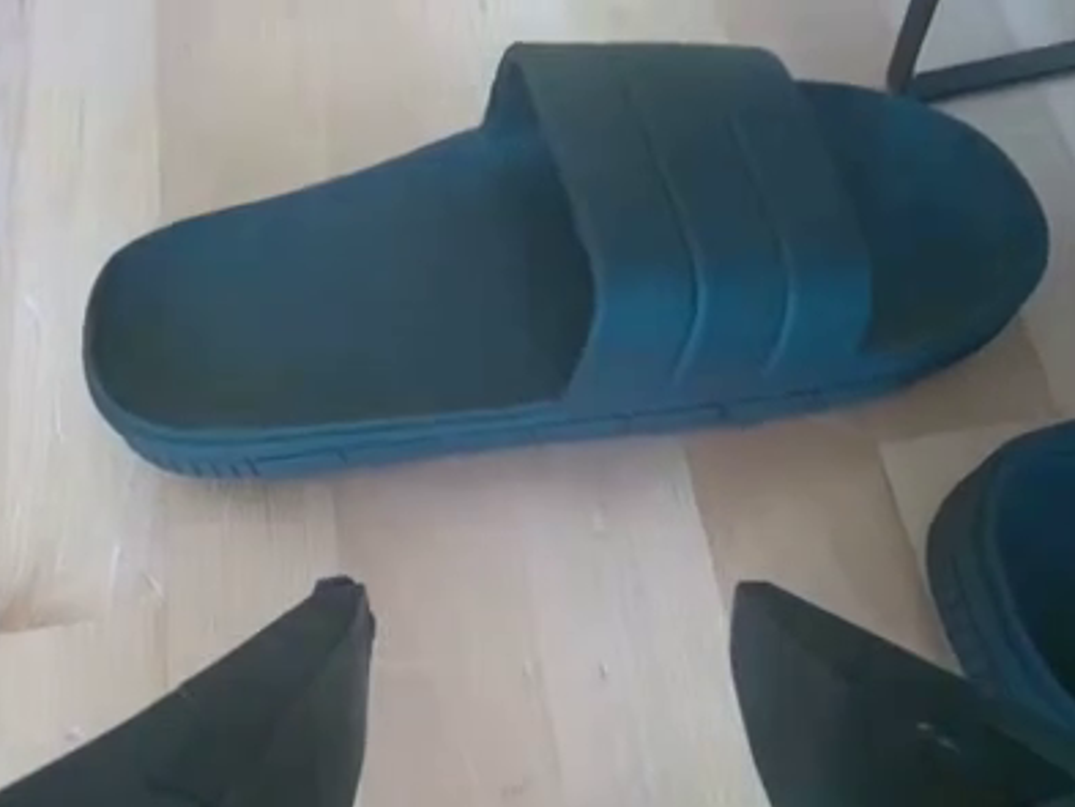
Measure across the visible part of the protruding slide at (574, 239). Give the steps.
Physical size ≈ 24.0 cm
Endpoints: (92, 296), (1027, 187)
Size in the image = √((1027 - 92)² + (296 - 187)²) = 941 px
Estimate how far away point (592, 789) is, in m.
0.203
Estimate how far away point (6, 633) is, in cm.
23.6
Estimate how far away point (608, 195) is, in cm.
19.5
